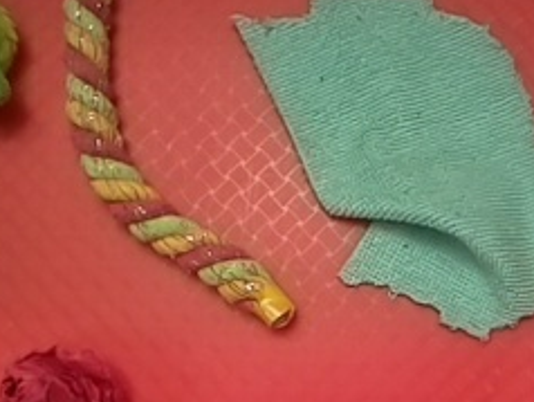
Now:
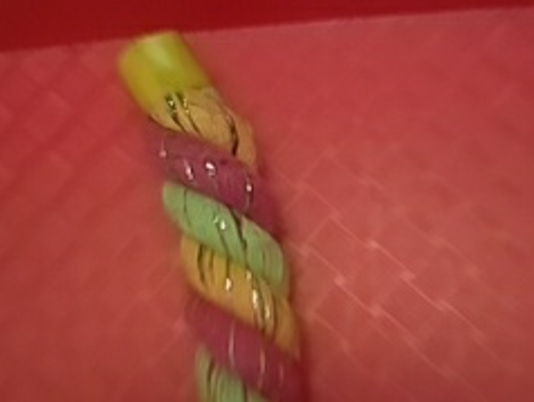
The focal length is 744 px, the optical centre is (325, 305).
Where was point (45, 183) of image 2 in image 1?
out of view
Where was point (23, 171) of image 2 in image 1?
out of view
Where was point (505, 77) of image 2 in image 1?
out of view
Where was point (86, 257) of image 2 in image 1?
out of view
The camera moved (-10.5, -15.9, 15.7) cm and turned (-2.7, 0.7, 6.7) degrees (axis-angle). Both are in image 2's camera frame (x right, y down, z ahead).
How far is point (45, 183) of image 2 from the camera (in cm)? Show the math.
Same point in image 1: out of view, so can't triangulate
Depth by eye ≈ 13.6 cm
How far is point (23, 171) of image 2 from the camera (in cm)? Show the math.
Same point in image 1: out of view, so can't triangulate
Depth by eye ≈ 13.6 cm
